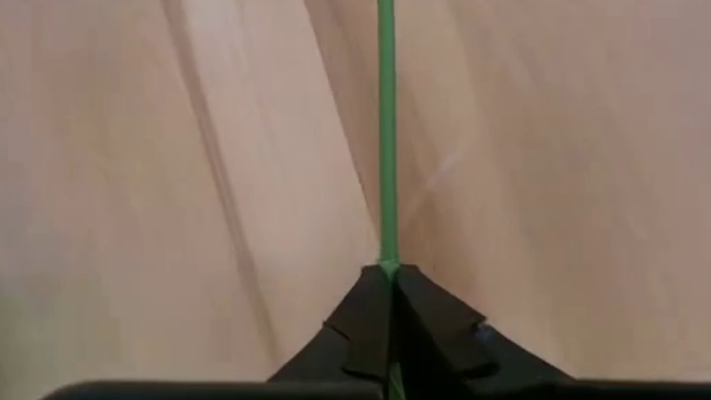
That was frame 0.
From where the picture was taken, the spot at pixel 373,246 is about fifteen centimetres away.
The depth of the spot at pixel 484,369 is six centimetres.
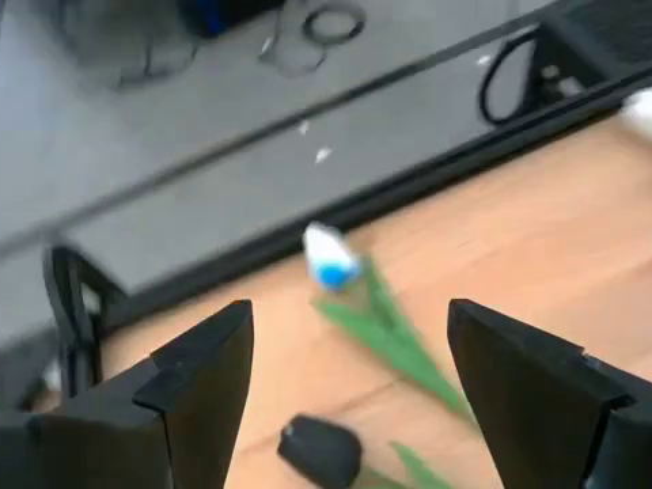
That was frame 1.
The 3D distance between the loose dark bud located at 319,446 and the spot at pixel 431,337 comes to ten centimetres.
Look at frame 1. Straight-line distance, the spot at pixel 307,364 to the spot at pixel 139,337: fourteen centimetres.
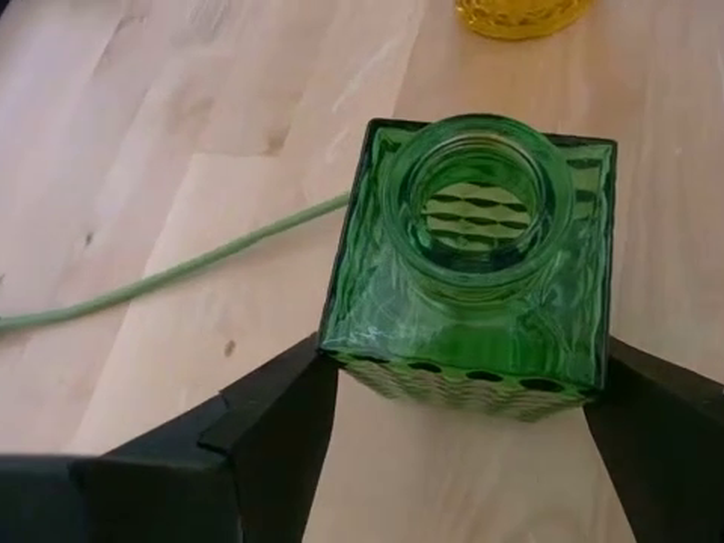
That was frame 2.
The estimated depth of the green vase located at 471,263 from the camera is eight centimetres.
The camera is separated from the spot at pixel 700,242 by fourteen centimetres.
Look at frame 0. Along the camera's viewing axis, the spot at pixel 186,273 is fifteen centimetres out.
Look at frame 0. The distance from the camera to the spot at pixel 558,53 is fifteen centimetres.
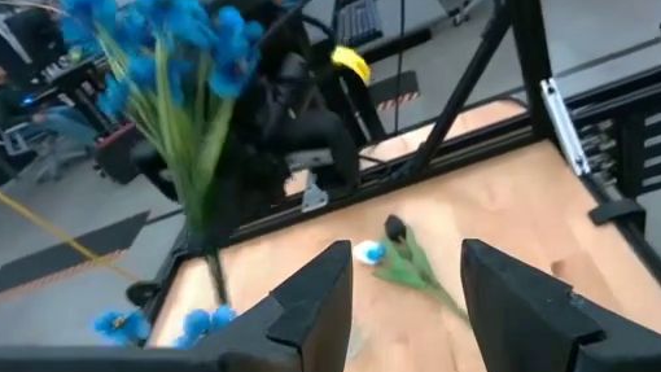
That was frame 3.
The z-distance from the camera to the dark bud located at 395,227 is sixty-two centimetres.
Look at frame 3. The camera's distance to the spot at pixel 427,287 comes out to fifty-four centimetres.
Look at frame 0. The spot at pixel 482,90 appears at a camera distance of fifteen centimetres.
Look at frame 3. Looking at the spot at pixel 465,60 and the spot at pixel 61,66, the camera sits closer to the spot at pixel 465,60.
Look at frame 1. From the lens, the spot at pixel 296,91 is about one hundred eighty-seven centimetres away.
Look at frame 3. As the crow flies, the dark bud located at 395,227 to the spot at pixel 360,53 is seventy-five centimetres.
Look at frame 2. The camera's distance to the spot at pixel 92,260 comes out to twenty-three centimetres.
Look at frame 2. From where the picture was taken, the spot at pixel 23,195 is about twenty-seven centimetres away.
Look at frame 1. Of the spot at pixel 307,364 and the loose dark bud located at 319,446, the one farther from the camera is the spot at pixel 307,364.
